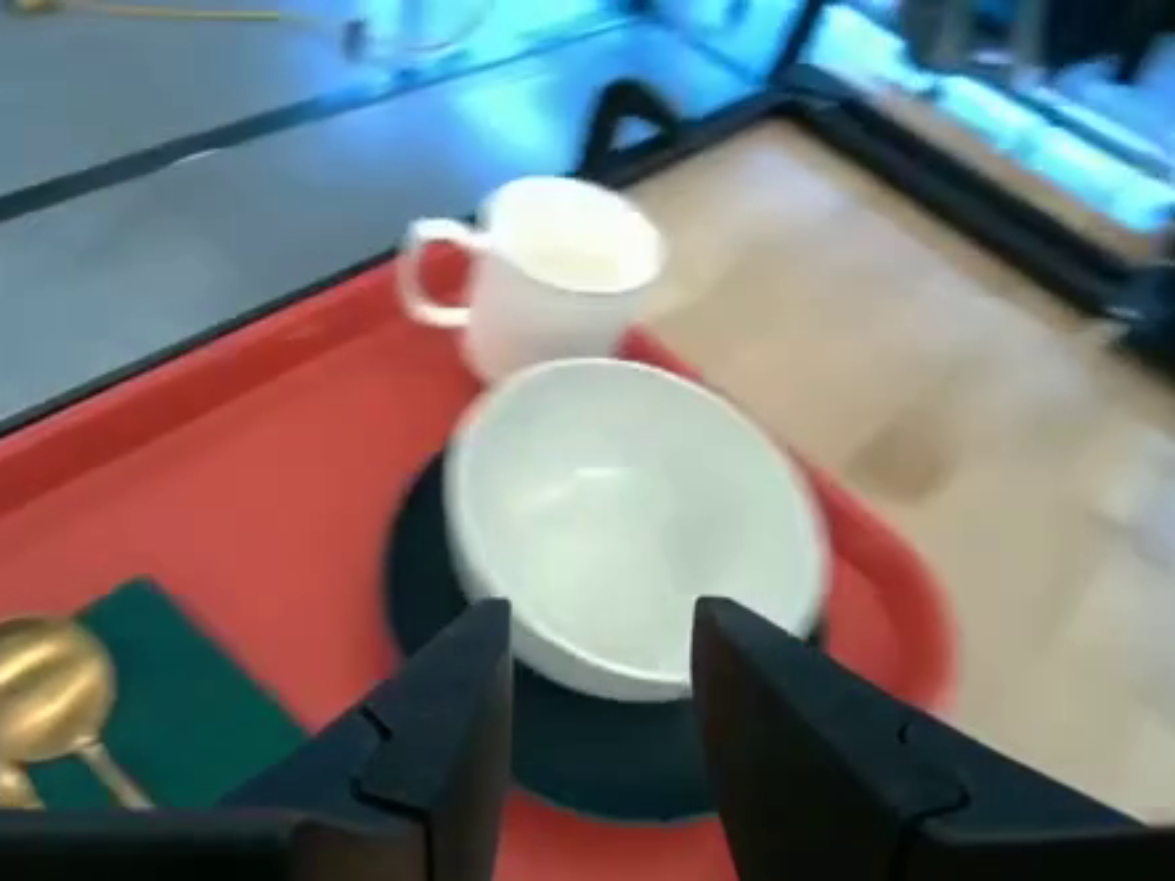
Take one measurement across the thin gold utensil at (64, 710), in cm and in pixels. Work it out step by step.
True size ≈ 4.7 cm
Edges: (45, 761), (93, 634)
Apparent size = √((93 − 45)² + (761 − 634)²) = 136 px
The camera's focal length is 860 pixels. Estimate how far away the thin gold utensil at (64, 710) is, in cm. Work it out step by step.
Depth = focal length × true size ÷ apparent size = 860 × 4.7 ÷ 136 = 29.7 cm
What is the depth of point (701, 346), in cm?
53.4
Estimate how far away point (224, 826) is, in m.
0.035
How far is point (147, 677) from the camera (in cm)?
33.2
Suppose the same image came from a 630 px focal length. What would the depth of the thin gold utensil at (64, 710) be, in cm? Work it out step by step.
Depth = focal length × true size ÷ apparent size = 630 × 4.7 ÷ 136 = 21.8 cm
